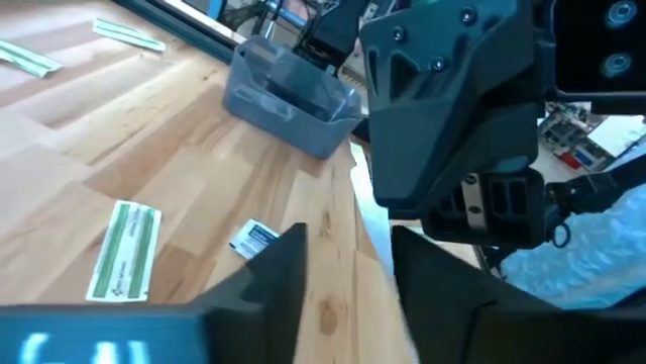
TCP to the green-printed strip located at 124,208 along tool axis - 15 centimeters
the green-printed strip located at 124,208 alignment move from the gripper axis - Left by 18 centimeters, then down by 6 centimeters
